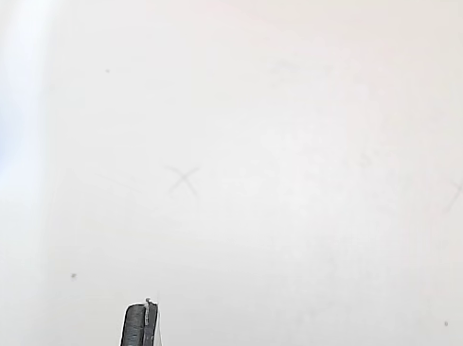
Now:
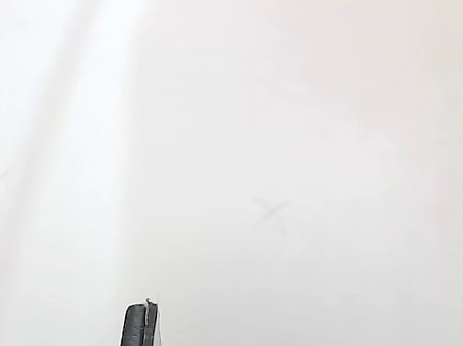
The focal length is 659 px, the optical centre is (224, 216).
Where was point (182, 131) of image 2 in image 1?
[93, 117]
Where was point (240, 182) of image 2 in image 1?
[149, 159]
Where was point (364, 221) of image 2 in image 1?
[274, 186]
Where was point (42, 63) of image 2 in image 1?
out of view
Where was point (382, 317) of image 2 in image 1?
[300, 277]
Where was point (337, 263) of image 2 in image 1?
[249, 228]
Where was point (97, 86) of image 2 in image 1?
[14, 84]
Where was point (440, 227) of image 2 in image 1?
[354, 186]
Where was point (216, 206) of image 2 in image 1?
[127, 183]
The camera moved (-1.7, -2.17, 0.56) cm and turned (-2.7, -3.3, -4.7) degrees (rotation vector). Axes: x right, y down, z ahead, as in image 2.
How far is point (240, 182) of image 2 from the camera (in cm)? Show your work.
Match in image 1: (149, 159)
Lens distortion: small
Corrected for the turn = (149, 159) rotated by (2.7, 3.3, 4.7) degrees = (193, 124)
Disparity in y = 124 - 182 = -58 px
Pixels from centre = 124 - 216 = -92 px
Depth = (focal length * move down - pixels from centre * move ahead) / disparity = (659 * (-2.17) - (-92) * 0.56) / (-58) = (-1430.03 - (-51.52)) / (-58) = -1378.51 / (-58) = 23.8 cm
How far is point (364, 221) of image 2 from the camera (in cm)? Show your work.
Match in image 1: (274, 186)
Lens distortion: small
Corrected for the turn = (274, 186) rotated by (2.7, 3.3, 4.7) degrees = (316, 160)
Disparity in y = 160 - 221 = -61 px
Pixels from centre = 160 - 216 = -56 px
Depth = (focal length * move down - pixels from centre * move ahead) / disparity = (659 * (-2.17) - (-56) * 0.56) / (-61) = (-1430.03 - (-31.36)) / (-61) = -1398.67 / (-61) = 22.9 cm
